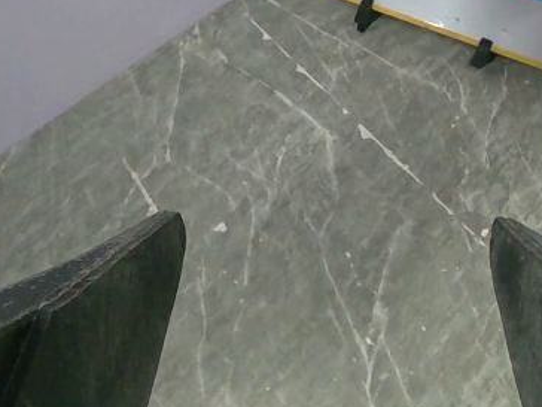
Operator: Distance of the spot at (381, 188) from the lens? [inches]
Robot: I'd say 22.5 in.
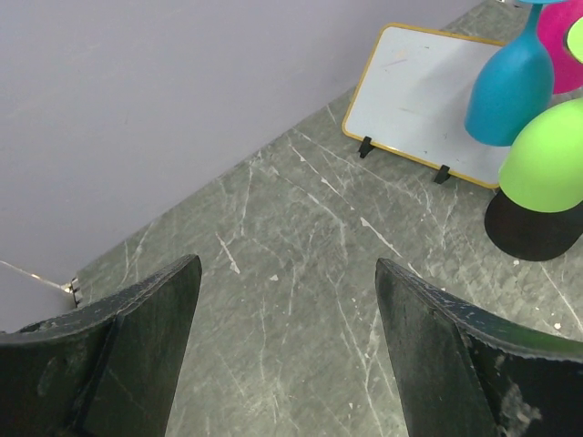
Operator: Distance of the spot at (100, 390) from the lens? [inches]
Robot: I'd say 3.0 in.
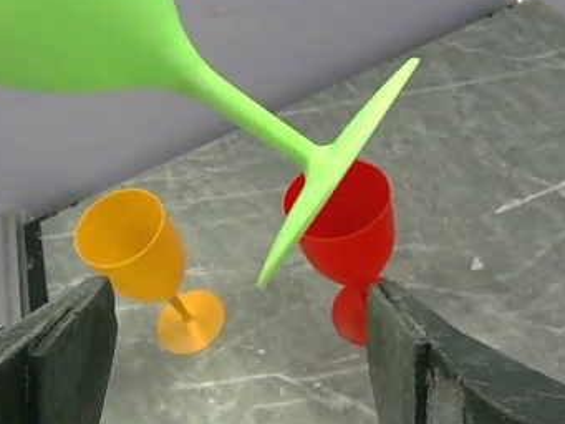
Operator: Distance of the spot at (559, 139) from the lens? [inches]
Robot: I'd say 27.2 in.
